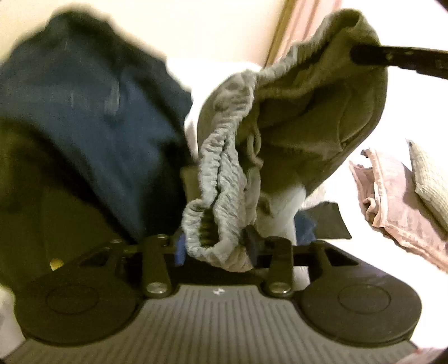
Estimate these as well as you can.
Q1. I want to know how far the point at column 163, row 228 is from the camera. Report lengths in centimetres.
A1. I'd say 21.0 cm.

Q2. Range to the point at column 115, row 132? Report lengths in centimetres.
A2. 19.2 cm or so.

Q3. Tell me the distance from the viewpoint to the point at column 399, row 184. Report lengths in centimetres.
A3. Close to 60.4 cm.

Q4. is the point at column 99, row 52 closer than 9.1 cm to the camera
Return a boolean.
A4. false

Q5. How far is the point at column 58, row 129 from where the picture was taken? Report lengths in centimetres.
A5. The point at column 58, row 129 sits about 11.9 cm away.

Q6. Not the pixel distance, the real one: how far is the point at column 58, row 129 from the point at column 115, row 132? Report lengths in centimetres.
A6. 7.6 cm

